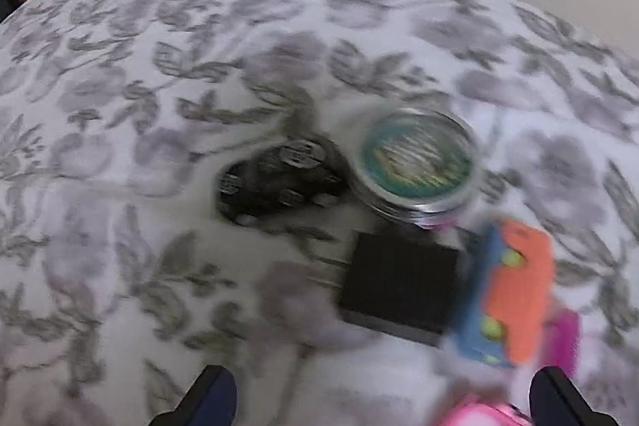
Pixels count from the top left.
Q: Is the round tin located at column 414, row 160 wider than a width of 30 mm?
A) No
B) Yes
A: B
Q: To put the round tin located at column 414, row 160 at the orange-and-blue toy, which way in the frame must it move? Pick up or down.
A) down
B) up
A: A
Q: Horizontal centring check: should the orange-and-blue toy move left or right, with the camera held still?
A) left
B) right
A: A
